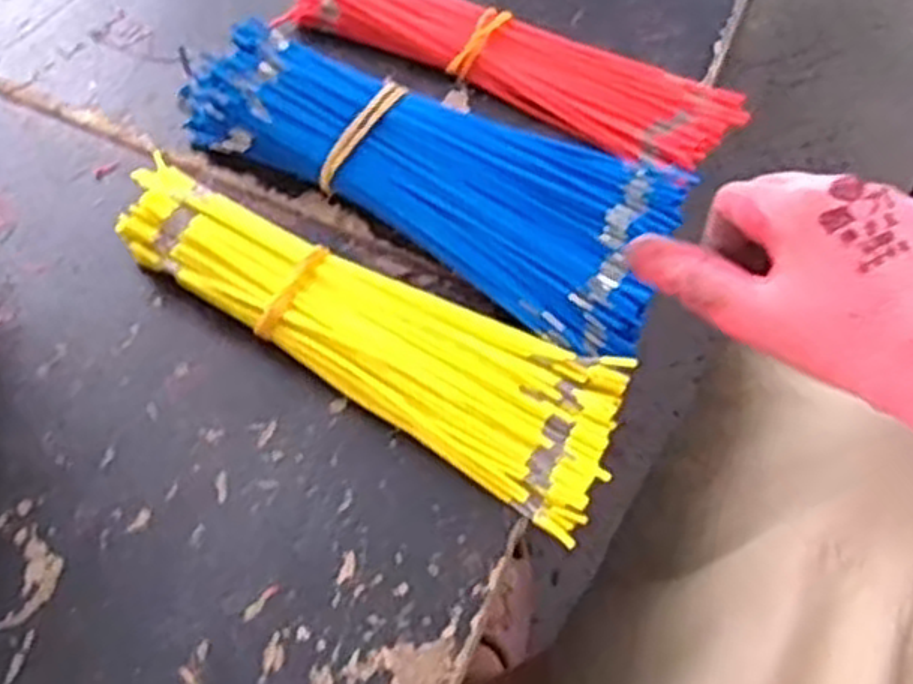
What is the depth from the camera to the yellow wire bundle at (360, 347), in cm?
45.2
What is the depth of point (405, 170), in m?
0.473
